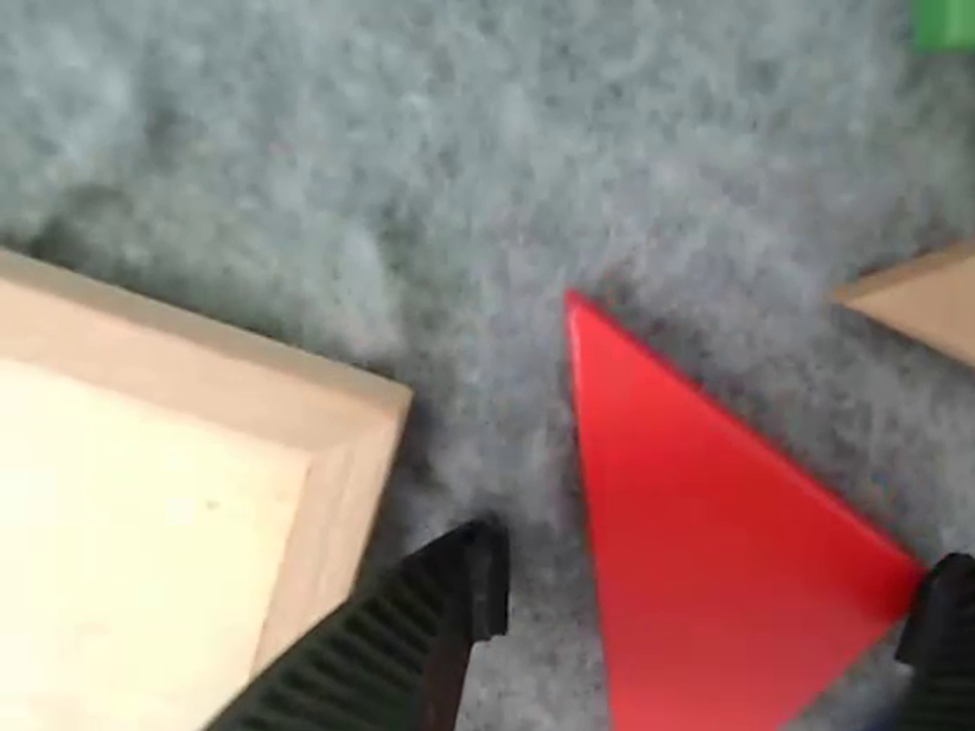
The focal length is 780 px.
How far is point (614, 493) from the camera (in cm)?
10.6
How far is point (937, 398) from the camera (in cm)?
11.0
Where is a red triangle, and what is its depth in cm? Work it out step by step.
Location: (744, 579)
Endpoints: (595, 564), (878, 532)
Span in pixels = sqrt((878 - 595)^2 + (564 - 532)^2) = 285 px
Actual span: about 3.9 cm
Depth = focal length * actual span / span in pixels = 780 * 3.9 / 285 = 10.7 cm
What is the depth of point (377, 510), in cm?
11.5
